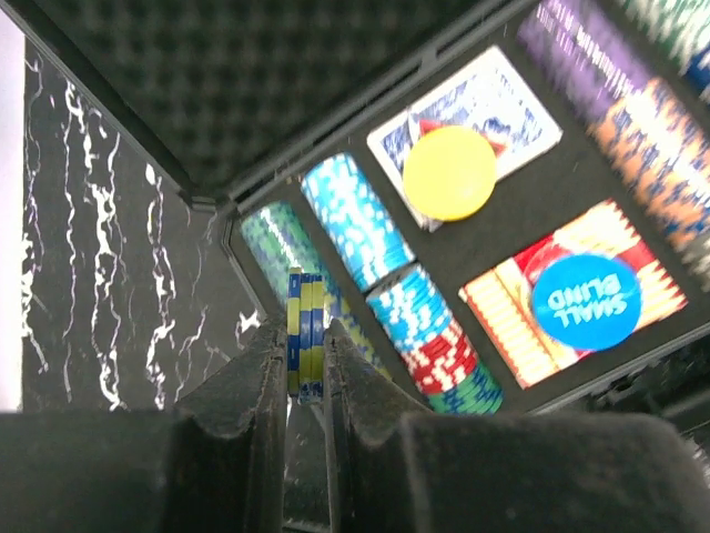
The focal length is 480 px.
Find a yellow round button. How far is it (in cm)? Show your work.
Pixel: (450, 177)
Edge pixels: (449, 127), (449, 220)
Apparent size = 220 - 127 = 93 px
Real size ≈ 5.2 cm
Distance from the camera = focal length × real size / apparent size = 480 × 5.2 / 93 = 26.8 cm
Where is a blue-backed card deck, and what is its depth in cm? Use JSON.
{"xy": [483, 99], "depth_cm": 27.3}
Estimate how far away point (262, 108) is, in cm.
31.5
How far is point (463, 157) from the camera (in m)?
0.261
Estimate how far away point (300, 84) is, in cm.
30.9
